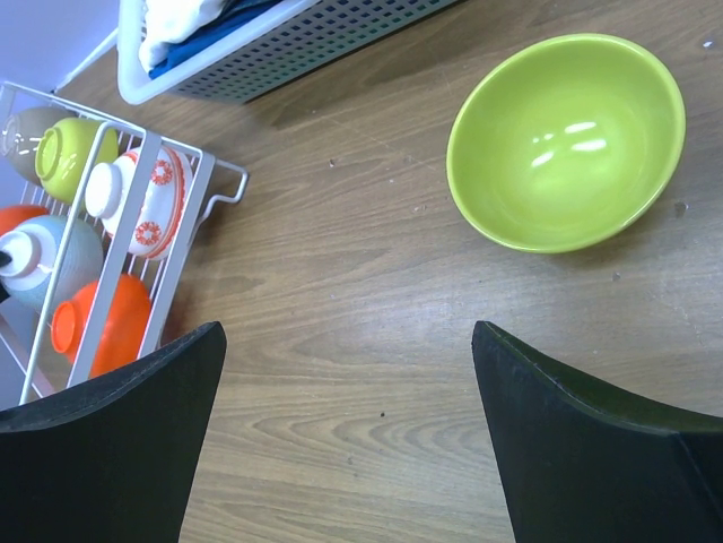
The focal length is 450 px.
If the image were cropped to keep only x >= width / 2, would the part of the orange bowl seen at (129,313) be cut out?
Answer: yes
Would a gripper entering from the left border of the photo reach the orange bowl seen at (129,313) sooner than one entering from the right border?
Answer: yes
